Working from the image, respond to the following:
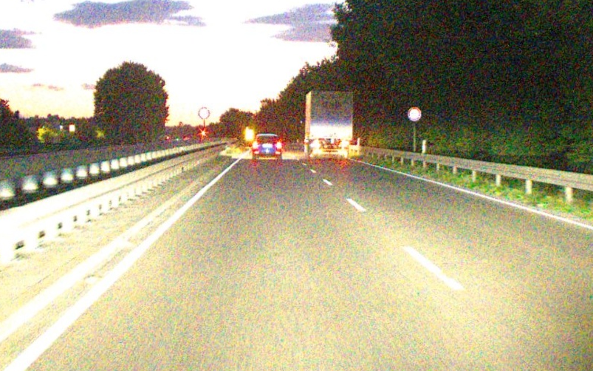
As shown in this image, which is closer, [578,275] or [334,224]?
[578,275]

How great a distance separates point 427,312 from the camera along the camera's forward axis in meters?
10.6

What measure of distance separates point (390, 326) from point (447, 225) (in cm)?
1118

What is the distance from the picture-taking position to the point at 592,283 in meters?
12.8

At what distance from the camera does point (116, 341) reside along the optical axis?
8980 mm

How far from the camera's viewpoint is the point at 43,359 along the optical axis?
827 centimetres

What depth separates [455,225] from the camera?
20.8 meters

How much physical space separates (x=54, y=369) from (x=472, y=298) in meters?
4.85

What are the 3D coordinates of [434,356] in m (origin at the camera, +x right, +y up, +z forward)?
(0.98, -1.15, 8.53)

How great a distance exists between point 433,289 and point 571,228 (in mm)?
8947

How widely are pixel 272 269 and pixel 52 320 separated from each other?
13.6ft

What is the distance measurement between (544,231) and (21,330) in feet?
39.9

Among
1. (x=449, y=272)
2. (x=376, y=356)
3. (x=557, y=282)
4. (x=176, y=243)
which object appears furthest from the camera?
(x=176, y=243)

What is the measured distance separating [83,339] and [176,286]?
3.22 metres

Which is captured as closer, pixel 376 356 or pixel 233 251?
pixel 376 356

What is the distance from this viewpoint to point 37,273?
474 inches

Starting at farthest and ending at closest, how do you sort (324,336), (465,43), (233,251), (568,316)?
(465,43) → (233,251) → (568,316) → (324,336)

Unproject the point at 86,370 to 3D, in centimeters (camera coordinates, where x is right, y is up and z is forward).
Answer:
(-138, -115, 787)

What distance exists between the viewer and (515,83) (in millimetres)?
43071

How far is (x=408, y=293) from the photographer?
11.8m

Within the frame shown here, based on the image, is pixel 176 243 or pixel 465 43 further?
pixel 465 43

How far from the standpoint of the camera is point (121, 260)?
48.3ft

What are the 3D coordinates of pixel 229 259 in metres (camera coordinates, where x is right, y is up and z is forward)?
(-0.84, -0.87, 14.87)
